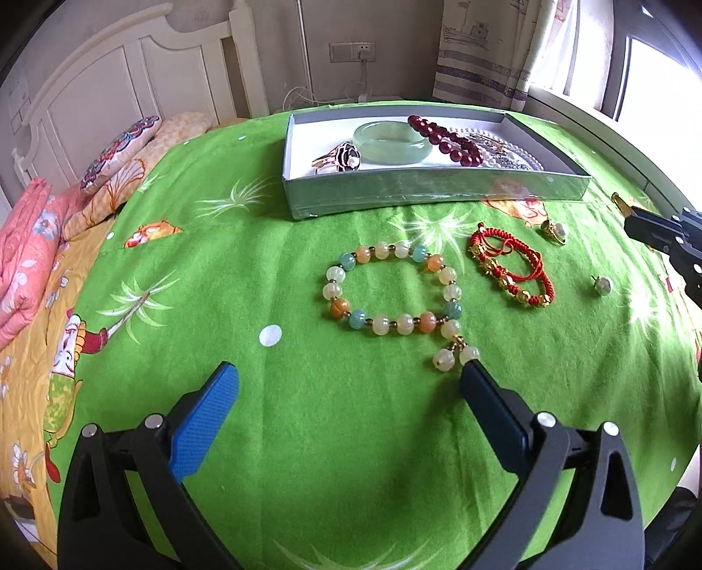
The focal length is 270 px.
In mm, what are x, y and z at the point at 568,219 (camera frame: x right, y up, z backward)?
(197, 62, -178)

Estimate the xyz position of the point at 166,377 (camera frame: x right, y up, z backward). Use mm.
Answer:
(-101, -49, -117)

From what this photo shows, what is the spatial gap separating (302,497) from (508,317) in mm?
134

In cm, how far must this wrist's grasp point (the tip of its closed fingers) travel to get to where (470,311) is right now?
6.8

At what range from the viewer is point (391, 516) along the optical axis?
79mm

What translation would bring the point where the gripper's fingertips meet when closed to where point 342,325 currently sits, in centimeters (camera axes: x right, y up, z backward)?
(-0.3, 1.7, -0.3)

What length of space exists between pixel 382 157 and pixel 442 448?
218 millimetres

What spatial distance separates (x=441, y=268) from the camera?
146 millimetres

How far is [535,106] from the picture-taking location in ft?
1.48

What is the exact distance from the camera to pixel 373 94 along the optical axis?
878mm

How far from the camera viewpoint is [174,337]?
0.431ft

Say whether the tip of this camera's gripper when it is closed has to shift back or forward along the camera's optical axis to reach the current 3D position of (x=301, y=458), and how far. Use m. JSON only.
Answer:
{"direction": "back", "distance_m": 0.035}

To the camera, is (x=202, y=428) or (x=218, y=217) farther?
(x=218, y=217)

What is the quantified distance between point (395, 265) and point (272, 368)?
3.45 inches

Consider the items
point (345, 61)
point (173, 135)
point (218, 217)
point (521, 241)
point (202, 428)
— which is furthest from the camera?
point (345, 61)

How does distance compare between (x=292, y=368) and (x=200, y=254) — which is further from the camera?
(x=200, y=254)

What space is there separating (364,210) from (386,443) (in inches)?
5.81

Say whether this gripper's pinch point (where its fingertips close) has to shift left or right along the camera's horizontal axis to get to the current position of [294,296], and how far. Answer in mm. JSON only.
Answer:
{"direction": "left", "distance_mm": 30}

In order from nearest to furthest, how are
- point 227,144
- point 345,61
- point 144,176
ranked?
1. point 227,144
2. point 144,176
3. point 345,61

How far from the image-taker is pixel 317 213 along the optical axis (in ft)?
0.59

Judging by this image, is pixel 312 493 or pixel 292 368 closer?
pixel 312 493

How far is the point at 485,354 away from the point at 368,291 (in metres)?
0.07

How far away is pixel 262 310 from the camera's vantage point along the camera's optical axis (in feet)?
0.46

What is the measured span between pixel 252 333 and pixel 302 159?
0.17 meters

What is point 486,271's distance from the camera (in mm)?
147

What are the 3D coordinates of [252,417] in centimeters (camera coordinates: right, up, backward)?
(-4.4, -5.9, -10.7)

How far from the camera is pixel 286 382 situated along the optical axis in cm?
11.7
